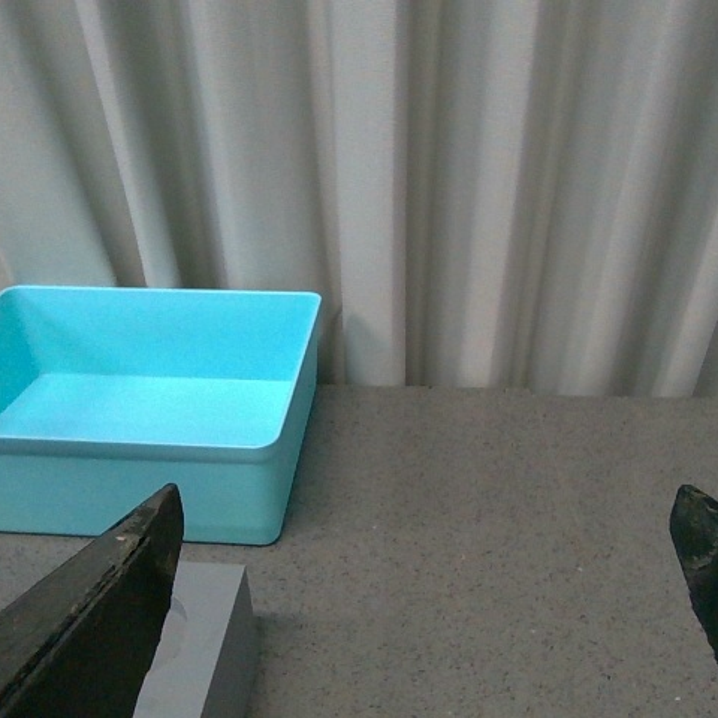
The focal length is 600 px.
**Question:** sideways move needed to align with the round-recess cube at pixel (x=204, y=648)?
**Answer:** Probably 8.6 centimetres left.

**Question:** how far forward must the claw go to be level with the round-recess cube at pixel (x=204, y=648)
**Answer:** Still 10.1 centimetres.

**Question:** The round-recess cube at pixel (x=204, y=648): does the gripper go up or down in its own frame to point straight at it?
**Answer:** Move down.

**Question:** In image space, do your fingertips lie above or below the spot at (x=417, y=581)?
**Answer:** The fingertips appear above the spot at (x=417, y=581) in the 2D image.

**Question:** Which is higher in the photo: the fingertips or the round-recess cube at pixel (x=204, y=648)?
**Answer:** In the photo, the fingertips appear higher than the round-recess cube at pixel (x=204, y=648).

